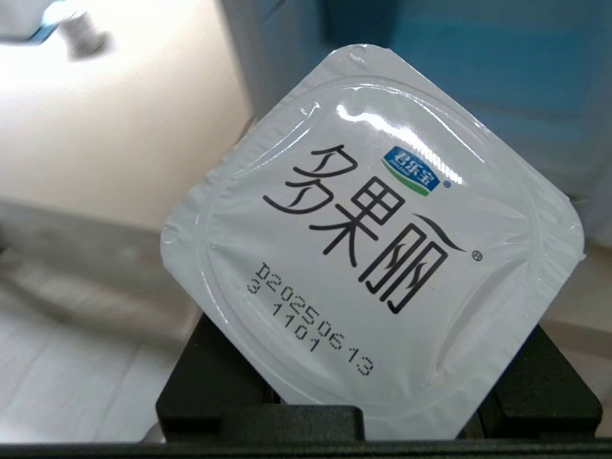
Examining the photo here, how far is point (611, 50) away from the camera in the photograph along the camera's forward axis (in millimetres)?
350

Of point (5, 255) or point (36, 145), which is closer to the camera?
point (36, 145)

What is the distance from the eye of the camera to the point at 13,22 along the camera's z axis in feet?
2.267

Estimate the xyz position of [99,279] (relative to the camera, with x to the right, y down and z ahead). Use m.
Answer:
(-0.493, 0.119, 1.001)

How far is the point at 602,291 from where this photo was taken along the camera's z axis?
37.6 cm

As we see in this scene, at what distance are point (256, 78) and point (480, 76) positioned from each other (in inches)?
9.91

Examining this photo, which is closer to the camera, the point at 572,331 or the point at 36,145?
the point at 572,331

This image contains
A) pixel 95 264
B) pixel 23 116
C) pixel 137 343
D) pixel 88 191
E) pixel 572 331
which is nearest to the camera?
pixel 572 331

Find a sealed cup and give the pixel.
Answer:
(374, 242)

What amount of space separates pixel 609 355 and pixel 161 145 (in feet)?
1.826

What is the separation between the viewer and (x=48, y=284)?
103.9 cm

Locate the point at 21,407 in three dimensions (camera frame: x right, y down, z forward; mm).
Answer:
(-782, 488, 1149)

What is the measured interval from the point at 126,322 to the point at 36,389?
0.443 m

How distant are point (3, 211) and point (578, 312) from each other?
68.9 cm

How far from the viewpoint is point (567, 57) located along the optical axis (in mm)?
453

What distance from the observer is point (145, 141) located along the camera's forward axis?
21.69 inches

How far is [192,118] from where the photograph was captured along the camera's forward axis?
1.844 feet

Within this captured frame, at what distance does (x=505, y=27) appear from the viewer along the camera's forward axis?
1.611 feet
